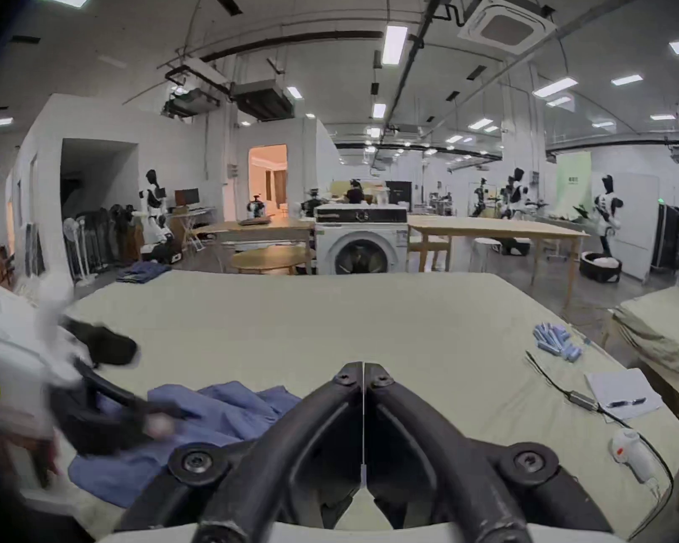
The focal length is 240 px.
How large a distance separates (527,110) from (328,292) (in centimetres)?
732.8

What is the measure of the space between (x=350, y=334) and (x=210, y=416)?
393 millimetres

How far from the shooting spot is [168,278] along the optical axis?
1040mm

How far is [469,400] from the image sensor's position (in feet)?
1.17

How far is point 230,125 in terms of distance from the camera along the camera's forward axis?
5.25 metres

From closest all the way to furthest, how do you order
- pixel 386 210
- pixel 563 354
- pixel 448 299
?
pixel 563 354 < pixel 448 299 < pixel 386 210

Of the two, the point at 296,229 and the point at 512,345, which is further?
the point at 296,229

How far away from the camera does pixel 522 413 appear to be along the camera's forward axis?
293 millimetres

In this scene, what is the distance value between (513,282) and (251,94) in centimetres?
597.9

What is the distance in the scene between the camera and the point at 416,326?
2.098 ft

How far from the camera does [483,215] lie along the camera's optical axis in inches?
223.87

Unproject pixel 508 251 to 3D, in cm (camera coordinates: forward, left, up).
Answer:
(341.5, -289.9, 31.9)

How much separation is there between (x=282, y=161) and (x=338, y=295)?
635.6 cm

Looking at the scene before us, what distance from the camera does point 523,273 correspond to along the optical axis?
259.6 cm

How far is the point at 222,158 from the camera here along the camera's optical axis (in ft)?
17.26

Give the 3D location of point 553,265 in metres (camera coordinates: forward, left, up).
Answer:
(2.852, -3.475, 0.054)

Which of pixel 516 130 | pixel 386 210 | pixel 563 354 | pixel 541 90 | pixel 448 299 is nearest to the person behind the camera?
pixel 563 354

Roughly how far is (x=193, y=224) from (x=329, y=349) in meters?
5.13

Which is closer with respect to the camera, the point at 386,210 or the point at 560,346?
the point at 560,346

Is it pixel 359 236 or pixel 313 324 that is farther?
pixel 359 236

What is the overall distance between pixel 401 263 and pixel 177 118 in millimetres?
6582

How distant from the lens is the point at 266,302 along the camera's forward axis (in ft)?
2.71

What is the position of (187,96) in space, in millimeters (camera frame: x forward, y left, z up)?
(3699, 3522, 3793)
